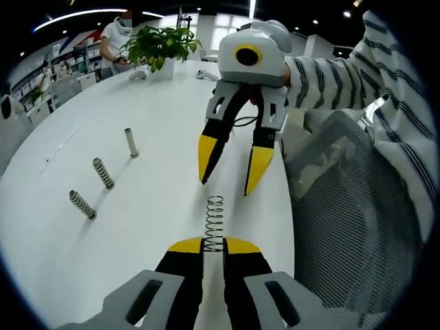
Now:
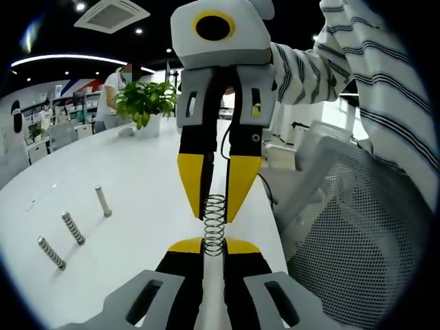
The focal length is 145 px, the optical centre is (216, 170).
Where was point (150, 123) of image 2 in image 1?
[164, 66]
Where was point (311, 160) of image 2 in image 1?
[321, 127]
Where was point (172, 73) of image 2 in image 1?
[184, 18]
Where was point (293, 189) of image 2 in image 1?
[303, 146]
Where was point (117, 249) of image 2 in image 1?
[148, 187]
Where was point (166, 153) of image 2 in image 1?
[183, 96]
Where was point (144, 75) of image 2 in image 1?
[151, 20]
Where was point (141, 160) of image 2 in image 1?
[159, 102]
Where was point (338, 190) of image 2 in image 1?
[340, 157]
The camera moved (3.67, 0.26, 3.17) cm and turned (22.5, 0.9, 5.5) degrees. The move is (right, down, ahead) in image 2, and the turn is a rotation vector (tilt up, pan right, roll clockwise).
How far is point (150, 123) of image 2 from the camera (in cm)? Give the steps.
Same point in image 1: (164, 66)
Lens distortion: too large to triangulate
Depth ≈ 67.6 cm
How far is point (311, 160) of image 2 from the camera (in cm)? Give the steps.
Same point in image 1: (321, 127)
Lens distortion: too large to triangulate
Depth ≈ 21.2 cm
